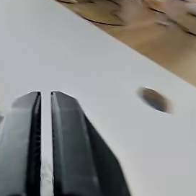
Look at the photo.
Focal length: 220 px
Input: From where the camera sits, does the spot at pixel (137, 124) lie nearer than the spot at pixel (42, 36)?
[a] Yes
[b] No
Output: a
Input: Which one is deeper in the image, the spot at pixel (136, 161) or the spot at pixel (93, 75)?
[a] the spot at pixel (136, 161)
[b] the spot at pixel (93, 75)
Output: b
Input: the spot at pixel (30, 19) or the spot at pixel (149, 21) nearer to camera
[a] the spot at pixel (30, 19)
[b] the spot at pixel (149, 21)
Output: a
Input: How far from the camera would you say the spot at pixel (156, 105) is?
[a] 334 millimetres
[b] 664 millimetres
[c] 1319 millimetres
[d] 168 millimetres
Output: a
